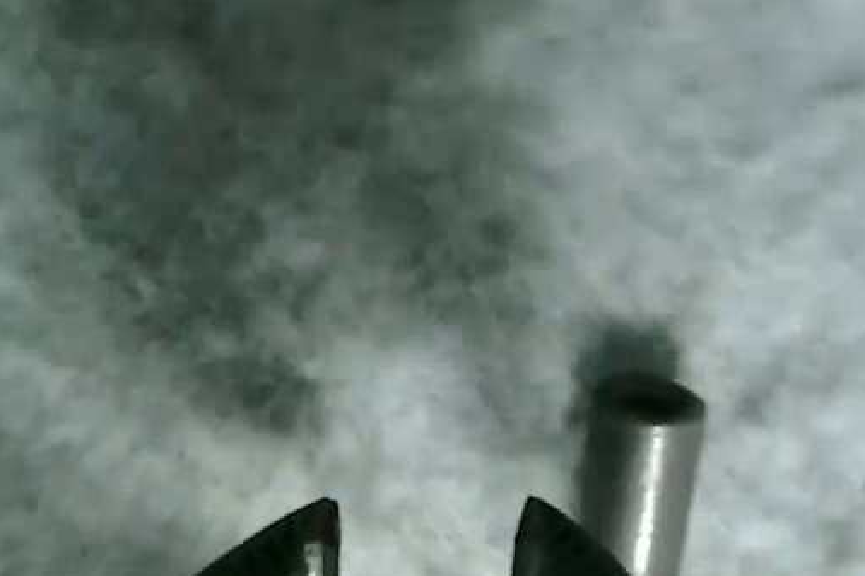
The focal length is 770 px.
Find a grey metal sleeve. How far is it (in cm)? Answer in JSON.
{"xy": [643, 443], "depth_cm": 12.4}
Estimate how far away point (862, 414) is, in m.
0.133
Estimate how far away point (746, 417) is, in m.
0.134
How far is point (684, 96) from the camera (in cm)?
11.2
